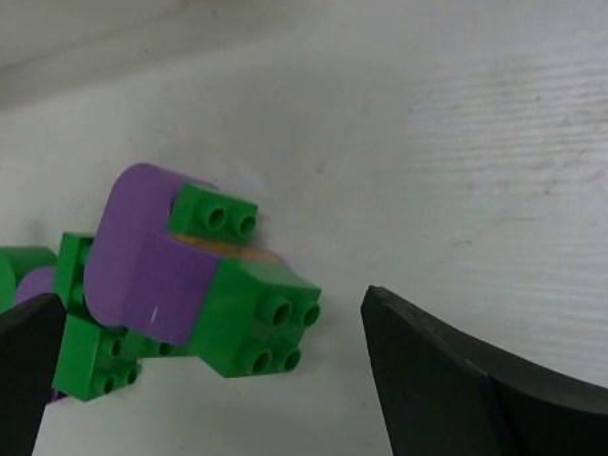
Query: If a printed copy of the photo were rotated by 180 degrees once, where would the purple lego located at 150,261 be, left or right?
Result: right
Query: For someone standing behind the camera and facing the same way, is the green lego located at 261,316 to their left or right of the purple lego located at 150,261?
Result: right
